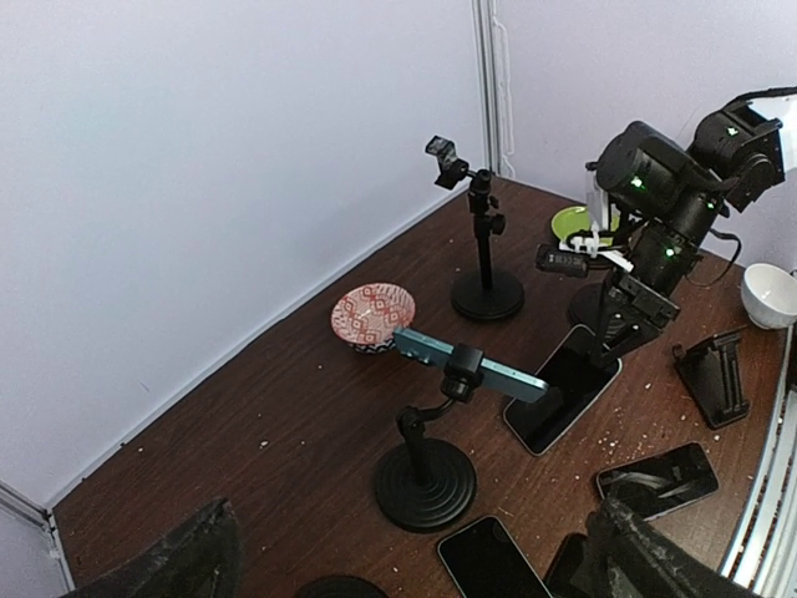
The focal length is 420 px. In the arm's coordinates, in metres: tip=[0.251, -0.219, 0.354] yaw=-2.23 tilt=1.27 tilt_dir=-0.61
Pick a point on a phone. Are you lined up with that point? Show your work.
Phone: at (577, 380)
Going straight down, the gripper lands: below the image
Error right in the image ~ 0.155 m
Error up in the image ~ 0.267 m
Image right, in the arm's axes = (cos(yaw), sin(yaw)) = (cos(-2.23), sin(-2.23)) = (-0.612, -0.790)
Image up, in the arm's axes = (-sin(yaw), cos(yaw)) = (0.790, -0.612)
Move = error right * image right + error up * image up = 0.155 * (-0.612, -0.790) + 0.267 * (0.790, -0.612) = (0.116, -0.286) m
Goal = tip + move = (0.251, -0.219) + (0.116, -0.286) = (0.367, -0.505) m
Length of the move = sqrt(0.116**2 + (-0.286)**2) = 0.309 m
Lined up (within 0.02 m)? 0.309 >= 0.02, so no
